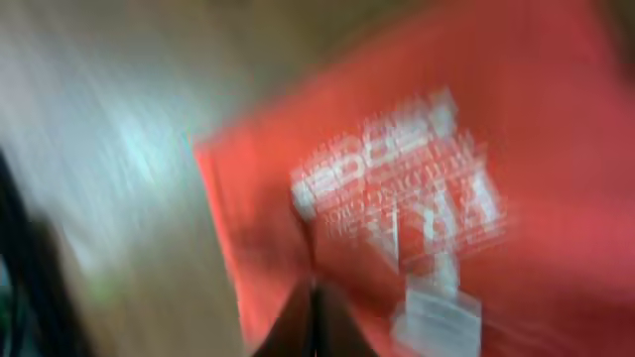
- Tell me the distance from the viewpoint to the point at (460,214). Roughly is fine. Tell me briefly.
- Seen from the camera, the point at (460,214) lies at a depth of 16 centimetres.
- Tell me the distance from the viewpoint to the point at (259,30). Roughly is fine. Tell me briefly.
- The range from the camera to the point at (259,30) is 24 centimetres.
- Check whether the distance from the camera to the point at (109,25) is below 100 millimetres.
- no
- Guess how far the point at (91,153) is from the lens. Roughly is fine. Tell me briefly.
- The point at (91,153) sits 28 centimetres from the camera.
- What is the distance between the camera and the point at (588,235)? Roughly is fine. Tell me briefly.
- Along the camera's viewing axis, the point at (588,235) is 14 centimetres out.
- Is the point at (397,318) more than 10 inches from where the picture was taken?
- no
